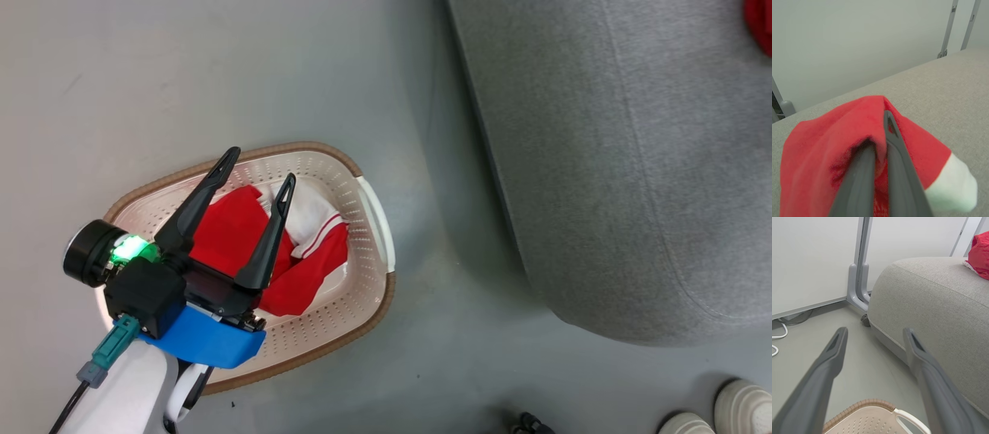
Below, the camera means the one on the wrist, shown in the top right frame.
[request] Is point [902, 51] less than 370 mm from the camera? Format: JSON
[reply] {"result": false}
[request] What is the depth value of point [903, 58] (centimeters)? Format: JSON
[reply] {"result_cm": 81.3}
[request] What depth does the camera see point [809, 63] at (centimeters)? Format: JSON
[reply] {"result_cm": 50.6}
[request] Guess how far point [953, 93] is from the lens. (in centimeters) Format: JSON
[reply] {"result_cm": 33.2}
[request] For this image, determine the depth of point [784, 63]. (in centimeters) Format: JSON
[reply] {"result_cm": 45.7}
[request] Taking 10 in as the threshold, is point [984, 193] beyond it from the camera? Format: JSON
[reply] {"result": false}
